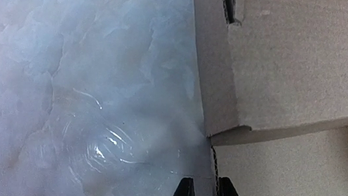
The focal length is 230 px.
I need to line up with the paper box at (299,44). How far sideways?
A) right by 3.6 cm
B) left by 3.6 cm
A) right by 3.6 cm
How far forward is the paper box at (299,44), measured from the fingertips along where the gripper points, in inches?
0.6 in.
